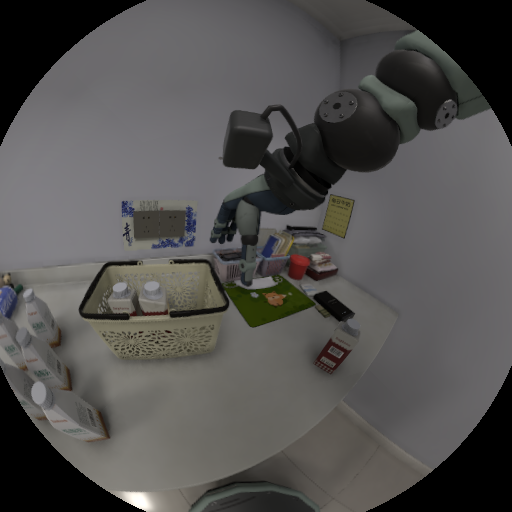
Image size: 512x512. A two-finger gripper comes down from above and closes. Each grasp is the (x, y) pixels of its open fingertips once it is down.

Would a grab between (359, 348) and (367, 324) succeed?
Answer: No

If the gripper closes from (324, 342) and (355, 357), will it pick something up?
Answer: No

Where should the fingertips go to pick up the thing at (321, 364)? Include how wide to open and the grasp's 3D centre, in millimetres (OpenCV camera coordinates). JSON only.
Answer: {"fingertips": [[331, 326], [360, 343]], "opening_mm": 73, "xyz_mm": [178, 156, 272]}

